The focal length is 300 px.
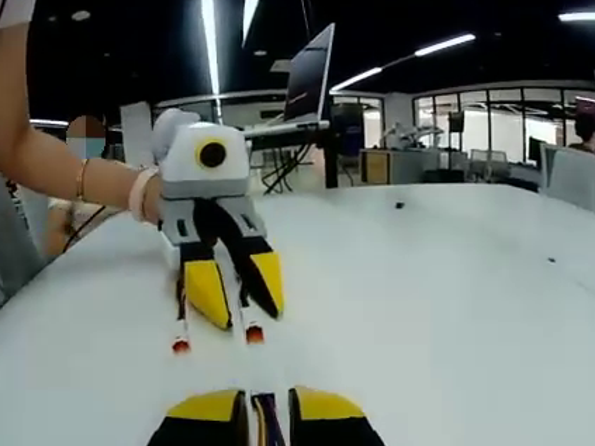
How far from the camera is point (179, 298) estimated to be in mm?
205

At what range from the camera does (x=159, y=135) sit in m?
0.238

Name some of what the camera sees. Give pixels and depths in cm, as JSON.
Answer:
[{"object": "open laptop", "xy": [307, 79], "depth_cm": 70.9}, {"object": "desk", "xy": [476, 325], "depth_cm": 15.8}]

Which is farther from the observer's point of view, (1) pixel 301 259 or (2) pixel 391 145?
(2) pixel 391 145

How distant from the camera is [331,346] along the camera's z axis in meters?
0.152

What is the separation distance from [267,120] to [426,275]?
19.205ft

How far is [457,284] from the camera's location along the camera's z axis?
21.2 cm

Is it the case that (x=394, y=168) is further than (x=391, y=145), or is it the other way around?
(x=391, y=145)

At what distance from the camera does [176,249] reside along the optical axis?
0.202 metres

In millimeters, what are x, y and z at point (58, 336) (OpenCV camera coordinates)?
(-170, 77, 150)

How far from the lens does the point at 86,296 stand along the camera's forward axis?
21.2 centimetres

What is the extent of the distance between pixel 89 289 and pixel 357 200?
0.458m

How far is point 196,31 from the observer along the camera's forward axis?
318.0 cm

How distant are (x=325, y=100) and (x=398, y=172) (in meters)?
4.668

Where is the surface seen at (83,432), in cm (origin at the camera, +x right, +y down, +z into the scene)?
(-9.3, 9.1, 8.1)

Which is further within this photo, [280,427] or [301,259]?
[301,259]

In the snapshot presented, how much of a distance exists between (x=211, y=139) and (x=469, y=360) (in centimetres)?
23.7

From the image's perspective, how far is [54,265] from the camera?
296mm
